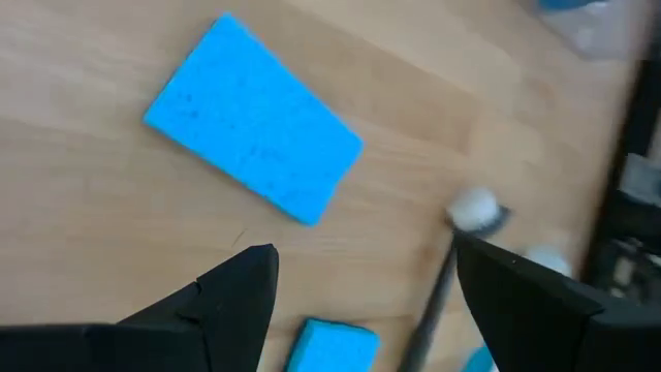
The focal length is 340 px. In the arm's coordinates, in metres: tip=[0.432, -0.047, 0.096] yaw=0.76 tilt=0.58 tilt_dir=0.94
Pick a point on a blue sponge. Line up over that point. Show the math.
Blue sponge: pixel (254, 160)
Going straight down, the gripper lands at: (264, 191)
Error right in the picture ≈ -0.004 m
Error up in the picture ≈ 0.018 m
Picture right, in the arm's axes = (cos(yaw), sin(yaw)) = (cos(0.76), sin(0.76)) = (0.725, 0.689)
Picture up, in the arm's axes = (-sin(yaw), cos(yaw)) = (-0.689, 0.725)
Move = error right × picture right + error up × picture up = -0.004 × (0.725, 0.689) + 0.018 × (-0.689, 0.725) = (-0.015, 0.010) m
New position = tip + move = (0.432, -0.047) + (-0.015, 0.010) = (0.417, -0.037) m
Distance to move = √((-0.015)² + 0.010²) = 0.018 m
Lined up to begin with (within 0.02 m)? 0.018 < 0.02, so yes
